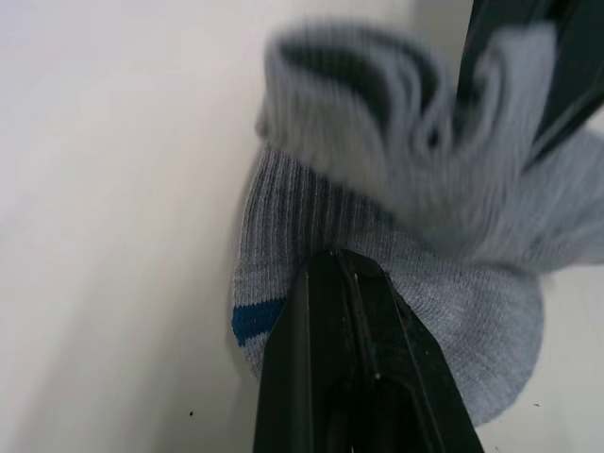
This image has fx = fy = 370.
Quick one: depth of point 146,386?
Answer:
3.7in
From this vantage point, how far off is point 217,376?
Answer:
3.7in
Say the depth of point 478,305.
Answer:
3.6in
